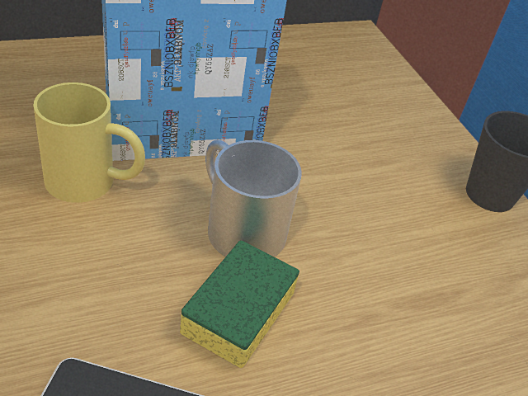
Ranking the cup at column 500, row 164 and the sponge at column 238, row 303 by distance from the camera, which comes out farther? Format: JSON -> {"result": "cup"}
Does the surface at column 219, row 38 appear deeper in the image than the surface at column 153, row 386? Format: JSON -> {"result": true}
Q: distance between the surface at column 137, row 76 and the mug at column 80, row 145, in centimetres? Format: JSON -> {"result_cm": 8.8}
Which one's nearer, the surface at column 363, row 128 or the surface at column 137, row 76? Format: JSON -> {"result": "surface at column 137, row 76"}
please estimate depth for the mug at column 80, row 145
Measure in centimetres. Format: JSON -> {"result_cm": 58.0}
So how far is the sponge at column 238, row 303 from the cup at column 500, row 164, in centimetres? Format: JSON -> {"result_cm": 31.6}
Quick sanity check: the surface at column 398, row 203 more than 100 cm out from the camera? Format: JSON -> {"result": false}
